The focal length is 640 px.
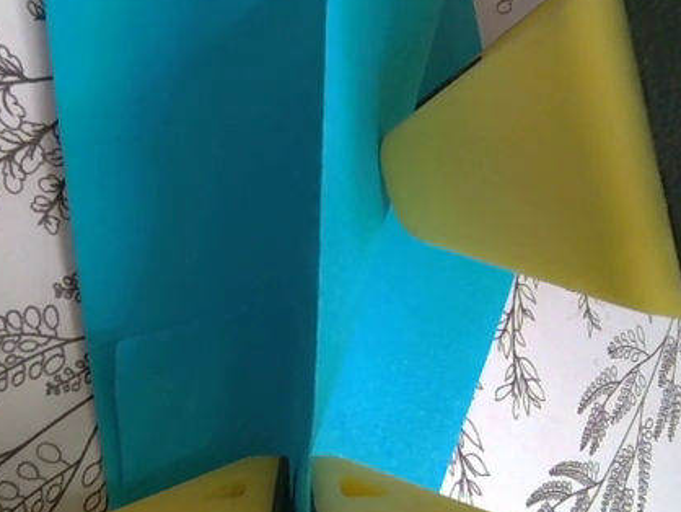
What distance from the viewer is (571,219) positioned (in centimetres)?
7.1

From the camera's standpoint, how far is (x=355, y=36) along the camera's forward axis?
105 mm

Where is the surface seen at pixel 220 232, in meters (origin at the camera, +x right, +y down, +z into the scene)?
(-0.018, -0.004, 0.095)

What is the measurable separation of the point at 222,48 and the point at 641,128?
62 millimetres

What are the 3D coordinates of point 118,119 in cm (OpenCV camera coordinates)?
(-3.2, -1.9, 8.7)

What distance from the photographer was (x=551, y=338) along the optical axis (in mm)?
144

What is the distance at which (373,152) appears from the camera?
109mm

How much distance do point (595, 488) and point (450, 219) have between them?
0.301 ft

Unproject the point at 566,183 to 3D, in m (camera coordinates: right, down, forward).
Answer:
(0.024, -0.008, 0.071)

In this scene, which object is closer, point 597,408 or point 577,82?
point 577,82

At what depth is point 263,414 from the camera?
0.312ft

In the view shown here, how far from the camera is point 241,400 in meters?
0.094

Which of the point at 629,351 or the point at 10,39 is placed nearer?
the point at 10,39

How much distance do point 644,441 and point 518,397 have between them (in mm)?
48

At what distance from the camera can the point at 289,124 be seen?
0.333ft

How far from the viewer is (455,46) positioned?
0.438ft

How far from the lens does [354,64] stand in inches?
4.11

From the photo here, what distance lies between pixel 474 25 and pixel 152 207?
3.35 inches

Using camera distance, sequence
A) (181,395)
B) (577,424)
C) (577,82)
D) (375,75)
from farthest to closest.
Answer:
(577,424), (375,75), (181,395), (577,82)

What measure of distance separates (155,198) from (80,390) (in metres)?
0.029

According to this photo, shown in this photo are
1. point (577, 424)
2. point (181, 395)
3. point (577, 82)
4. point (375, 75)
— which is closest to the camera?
point (577, 82)
